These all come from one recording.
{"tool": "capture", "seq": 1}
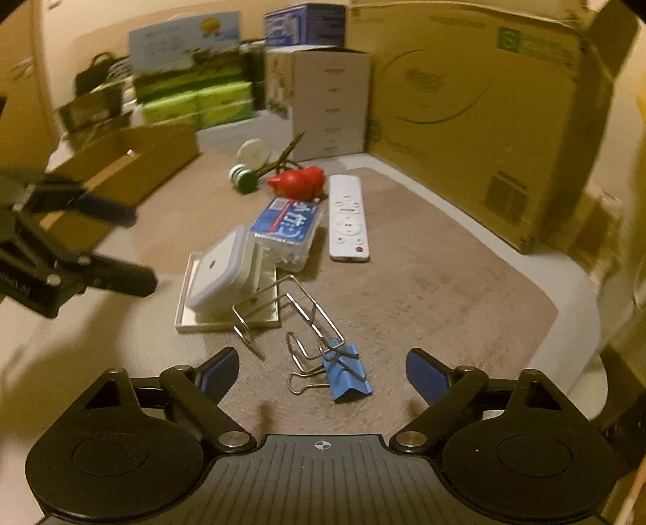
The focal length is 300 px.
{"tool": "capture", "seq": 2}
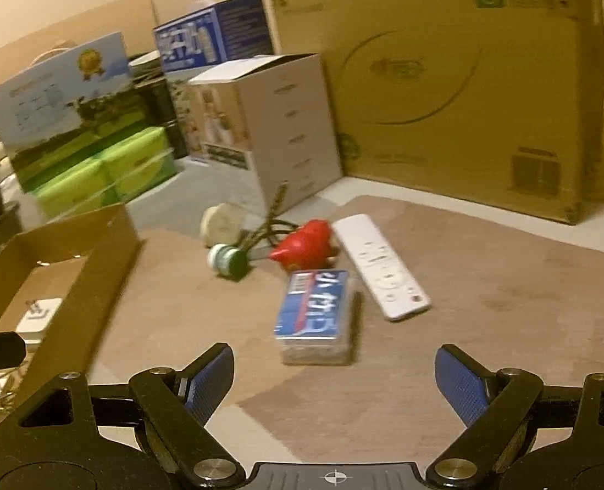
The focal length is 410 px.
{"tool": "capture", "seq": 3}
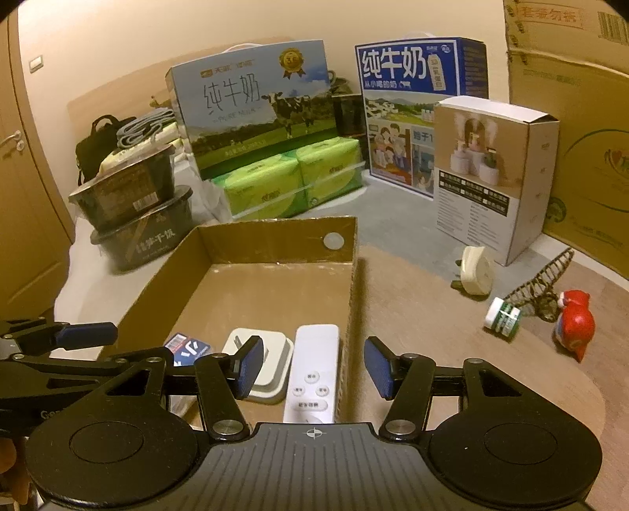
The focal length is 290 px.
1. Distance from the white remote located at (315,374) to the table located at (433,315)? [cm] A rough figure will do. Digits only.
14
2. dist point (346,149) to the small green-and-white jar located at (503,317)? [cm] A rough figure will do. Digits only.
38
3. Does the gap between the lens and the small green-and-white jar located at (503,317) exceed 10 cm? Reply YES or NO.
YES.
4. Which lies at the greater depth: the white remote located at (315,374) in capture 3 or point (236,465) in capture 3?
white remote located at (315,374) in capture 3
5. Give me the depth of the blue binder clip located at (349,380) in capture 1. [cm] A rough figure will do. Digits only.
18
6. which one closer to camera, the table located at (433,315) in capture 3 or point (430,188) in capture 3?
table located at (433,315) in capture 3
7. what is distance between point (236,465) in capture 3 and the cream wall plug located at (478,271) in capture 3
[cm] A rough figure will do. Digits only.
29
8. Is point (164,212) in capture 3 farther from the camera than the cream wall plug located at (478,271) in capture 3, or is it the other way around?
point (164,212) in capture 3
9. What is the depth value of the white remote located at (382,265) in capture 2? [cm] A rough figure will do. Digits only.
37
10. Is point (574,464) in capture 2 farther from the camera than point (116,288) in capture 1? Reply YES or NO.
NO.
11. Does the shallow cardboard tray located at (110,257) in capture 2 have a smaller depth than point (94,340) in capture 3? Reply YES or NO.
NO.
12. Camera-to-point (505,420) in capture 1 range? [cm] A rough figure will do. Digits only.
6
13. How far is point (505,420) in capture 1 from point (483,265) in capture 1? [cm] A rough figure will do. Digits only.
27
